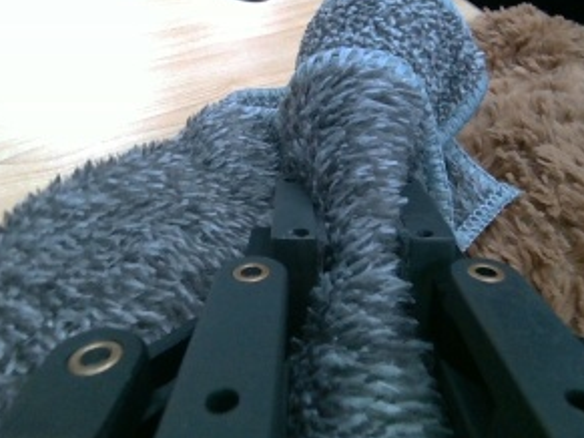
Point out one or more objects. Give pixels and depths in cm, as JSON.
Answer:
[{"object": "grey cloth", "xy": [364, 175], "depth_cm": 9.2}]

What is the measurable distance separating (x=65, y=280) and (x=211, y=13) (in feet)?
1.009

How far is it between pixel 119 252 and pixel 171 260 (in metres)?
0.012

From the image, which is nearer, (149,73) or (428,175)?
(428,175)

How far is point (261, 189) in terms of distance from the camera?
0.114 metres

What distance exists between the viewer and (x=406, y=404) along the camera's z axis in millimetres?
72

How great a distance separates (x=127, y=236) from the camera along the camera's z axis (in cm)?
10.2

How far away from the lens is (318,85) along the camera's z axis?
0.101m

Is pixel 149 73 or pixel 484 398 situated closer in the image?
pixel 484 398

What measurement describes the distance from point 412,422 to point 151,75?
0.271 metres

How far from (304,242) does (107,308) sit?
4.5 cm

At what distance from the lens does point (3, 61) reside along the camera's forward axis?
264mm

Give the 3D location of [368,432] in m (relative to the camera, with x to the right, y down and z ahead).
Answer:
(0.012, 0.035, 0.070)

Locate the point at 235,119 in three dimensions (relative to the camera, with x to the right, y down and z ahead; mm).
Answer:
(-16, -29, 127)

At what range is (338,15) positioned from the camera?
4.47 inches

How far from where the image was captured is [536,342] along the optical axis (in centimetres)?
5.8

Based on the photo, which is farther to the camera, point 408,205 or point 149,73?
point 149,73

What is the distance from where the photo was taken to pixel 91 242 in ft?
0.332
